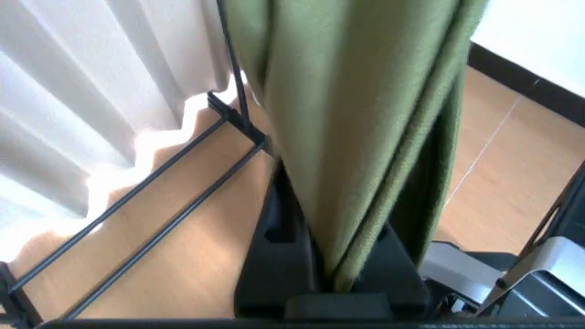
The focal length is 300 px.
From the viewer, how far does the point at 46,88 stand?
0.580 m

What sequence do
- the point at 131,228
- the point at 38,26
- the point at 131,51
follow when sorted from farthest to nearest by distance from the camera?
the point at 131,228
the point at 131,51
the point at 38,26

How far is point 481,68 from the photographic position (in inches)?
45.72

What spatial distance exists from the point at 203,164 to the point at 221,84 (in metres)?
0.284

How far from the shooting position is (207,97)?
3.303ft

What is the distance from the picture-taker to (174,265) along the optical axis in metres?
0.778

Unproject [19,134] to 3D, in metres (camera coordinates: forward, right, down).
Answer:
(0.623, -0.560, -0.057)

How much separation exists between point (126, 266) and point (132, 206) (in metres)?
0.167

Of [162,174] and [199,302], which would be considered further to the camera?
[162,174]

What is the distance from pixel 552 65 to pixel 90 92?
138.2cm

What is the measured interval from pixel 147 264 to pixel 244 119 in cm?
49.2

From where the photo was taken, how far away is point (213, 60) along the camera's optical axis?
2.981 feet

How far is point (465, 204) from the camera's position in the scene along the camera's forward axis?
87.5 centimetres

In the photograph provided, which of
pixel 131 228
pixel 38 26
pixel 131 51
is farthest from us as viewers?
pixel 131 228

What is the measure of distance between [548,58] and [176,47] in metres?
1.184

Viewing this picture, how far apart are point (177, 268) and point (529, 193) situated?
3.428ft

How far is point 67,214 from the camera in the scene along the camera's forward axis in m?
0.765

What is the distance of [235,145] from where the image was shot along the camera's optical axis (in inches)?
37.33

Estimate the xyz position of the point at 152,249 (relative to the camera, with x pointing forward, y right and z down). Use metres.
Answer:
(0.799, -0.364, 0.232)

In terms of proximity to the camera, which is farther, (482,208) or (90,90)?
(482,208)

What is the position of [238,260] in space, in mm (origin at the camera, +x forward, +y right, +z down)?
(786, -132, 259)

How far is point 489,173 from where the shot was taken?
0.927 metres

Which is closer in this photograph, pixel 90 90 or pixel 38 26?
pixel 38 26
